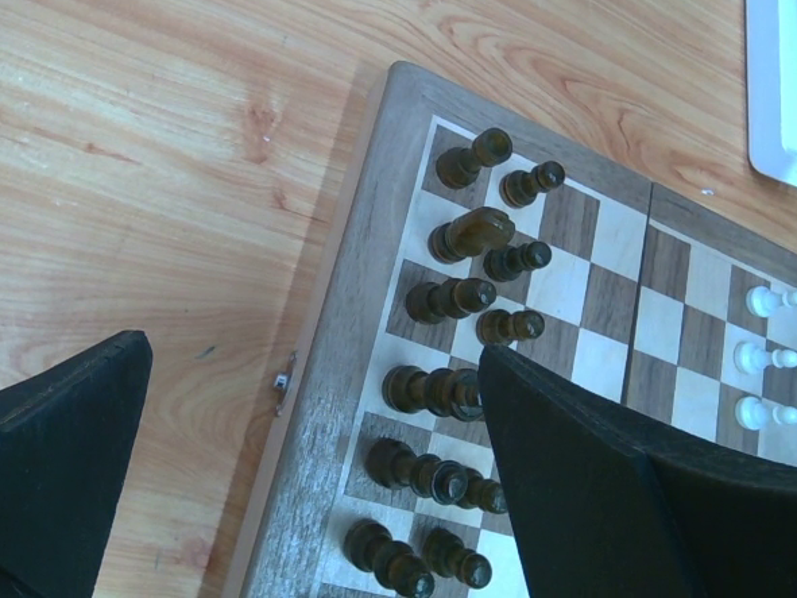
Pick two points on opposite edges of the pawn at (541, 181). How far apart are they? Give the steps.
Physical size ≈ 2.6 cm
Opposite edges: (502, 194), (564, 174)
Size in pixels = √((564 − 502)² + (194 − 174)²) = 65 px
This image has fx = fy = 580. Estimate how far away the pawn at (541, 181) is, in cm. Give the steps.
Depth = focal length × physical size ÷ size in pixels = 580 × 2.6 ÷ 65 = 23.2 cm
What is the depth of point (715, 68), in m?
0.348
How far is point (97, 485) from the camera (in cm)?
11.8
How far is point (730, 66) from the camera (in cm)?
35.2
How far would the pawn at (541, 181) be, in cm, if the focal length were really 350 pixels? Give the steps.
Depth = focal length × physical size ÷ size in pixels = 350 × 2.6 ÷ 65 = 14.0 cm
